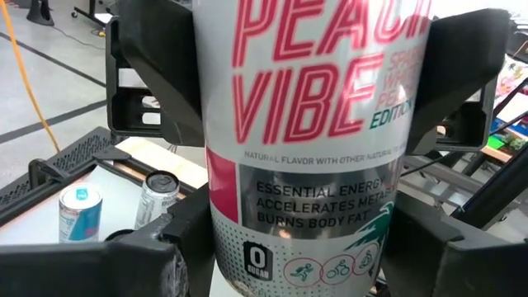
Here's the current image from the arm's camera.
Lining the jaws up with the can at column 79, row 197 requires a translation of 0.281 m left and 0.139 m down.
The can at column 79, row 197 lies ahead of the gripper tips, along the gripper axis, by 0.240 m.
